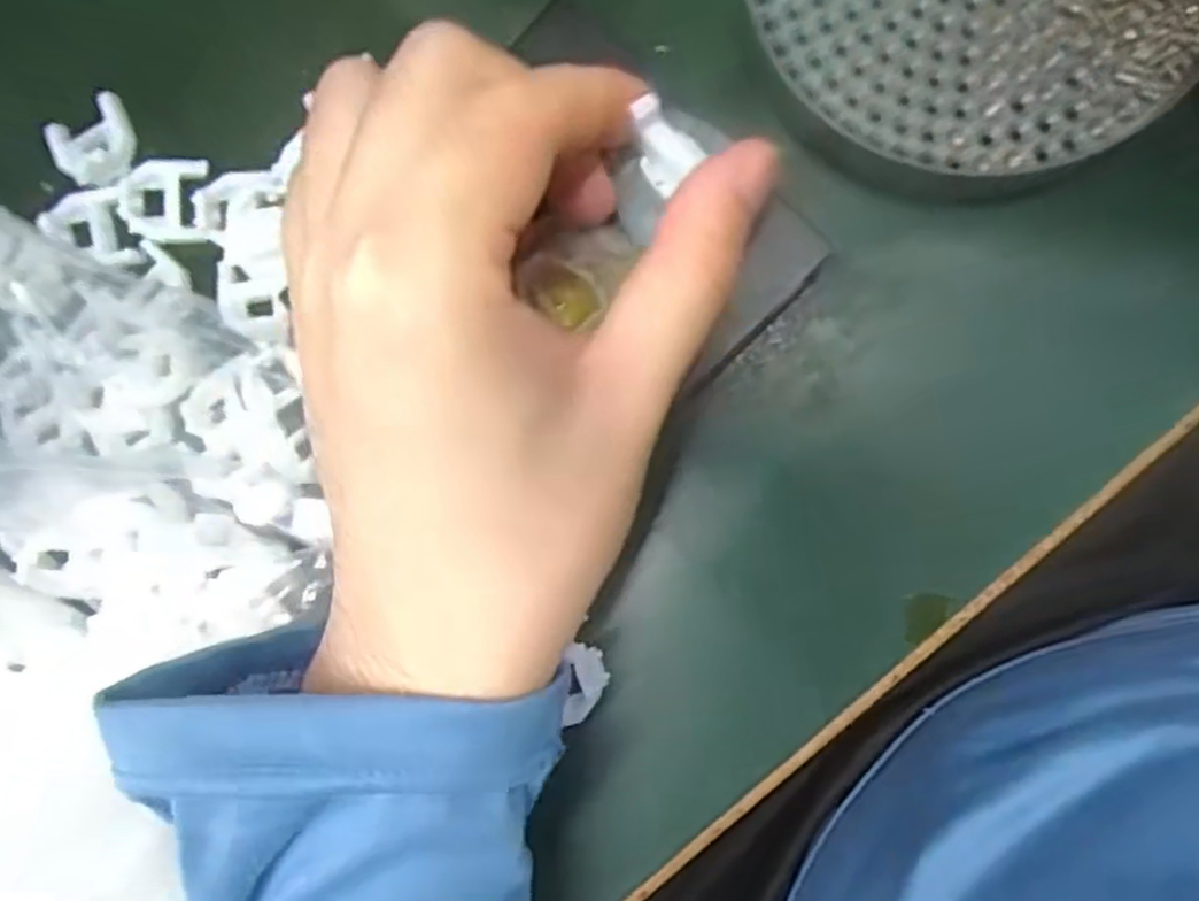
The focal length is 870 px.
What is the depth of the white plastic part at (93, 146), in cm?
24.3
